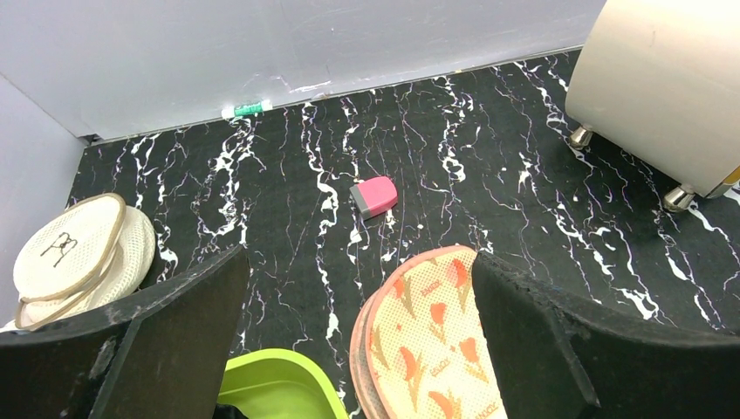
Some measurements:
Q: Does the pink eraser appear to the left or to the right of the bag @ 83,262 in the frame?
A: right
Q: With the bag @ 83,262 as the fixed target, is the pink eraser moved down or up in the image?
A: down
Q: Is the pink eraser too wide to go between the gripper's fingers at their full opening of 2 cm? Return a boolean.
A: true
